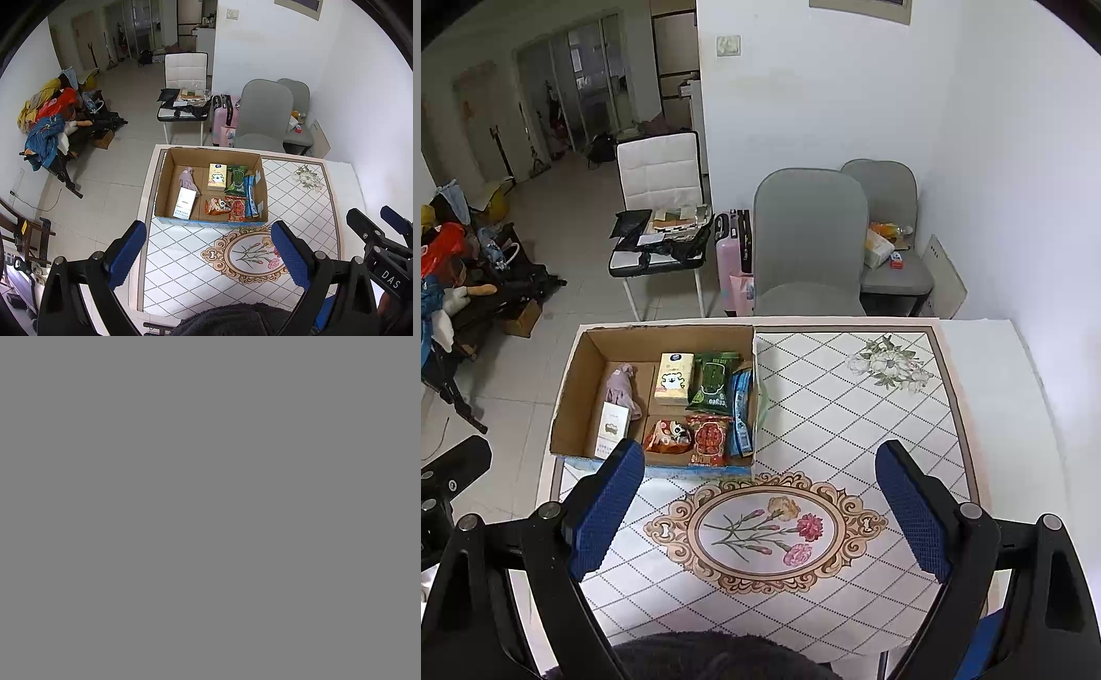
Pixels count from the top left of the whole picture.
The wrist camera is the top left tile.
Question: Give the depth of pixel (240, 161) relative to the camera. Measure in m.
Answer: 0.586

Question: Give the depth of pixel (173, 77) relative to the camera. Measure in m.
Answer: 1.264

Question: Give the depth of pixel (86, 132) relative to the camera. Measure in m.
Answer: 1.243

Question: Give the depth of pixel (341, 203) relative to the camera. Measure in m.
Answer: 0.572

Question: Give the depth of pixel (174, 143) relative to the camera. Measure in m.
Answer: 1.616

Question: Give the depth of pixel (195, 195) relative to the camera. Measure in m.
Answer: 0.518

